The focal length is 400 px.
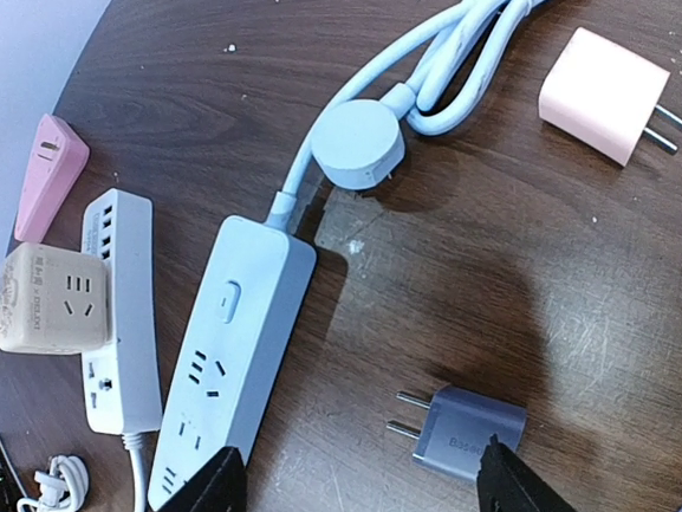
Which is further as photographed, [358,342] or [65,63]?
[65,63]

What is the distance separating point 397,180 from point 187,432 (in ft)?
0.516

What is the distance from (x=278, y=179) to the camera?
21.0 cm

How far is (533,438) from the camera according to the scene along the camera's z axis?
132mm

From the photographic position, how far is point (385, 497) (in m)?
0.153

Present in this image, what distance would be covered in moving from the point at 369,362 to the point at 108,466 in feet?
0.784

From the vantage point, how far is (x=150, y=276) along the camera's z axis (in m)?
0.244

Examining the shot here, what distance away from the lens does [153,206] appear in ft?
0.852

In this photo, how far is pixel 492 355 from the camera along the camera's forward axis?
0.146 m

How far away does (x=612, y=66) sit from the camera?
0.115m

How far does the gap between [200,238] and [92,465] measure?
0.725 ft

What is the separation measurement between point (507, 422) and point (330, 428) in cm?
8.5

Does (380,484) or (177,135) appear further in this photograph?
(177,135)

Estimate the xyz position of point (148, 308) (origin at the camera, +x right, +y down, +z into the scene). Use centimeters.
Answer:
(-12.3, 3.3, 23.6)

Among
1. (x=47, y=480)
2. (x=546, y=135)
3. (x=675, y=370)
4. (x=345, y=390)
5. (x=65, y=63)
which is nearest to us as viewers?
(x=675, y=370)

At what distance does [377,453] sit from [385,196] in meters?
0.114

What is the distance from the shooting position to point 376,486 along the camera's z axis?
156 mm

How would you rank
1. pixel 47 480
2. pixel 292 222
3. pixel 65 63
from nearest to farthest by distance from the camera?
pixel 292 222
pixel 47 480
pixel 65 63

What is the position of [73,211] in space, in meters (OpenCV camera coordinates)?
(-0.257, -0.043, 0.326)

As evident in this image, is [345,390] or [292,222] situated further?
[292,222]

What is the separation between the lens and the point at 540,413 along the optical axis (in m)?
0.133

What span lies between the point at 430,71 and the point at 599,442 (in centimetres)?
15.9

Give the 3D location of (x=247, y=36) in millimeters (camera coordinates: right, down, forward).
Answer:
(-67, -156, 251)
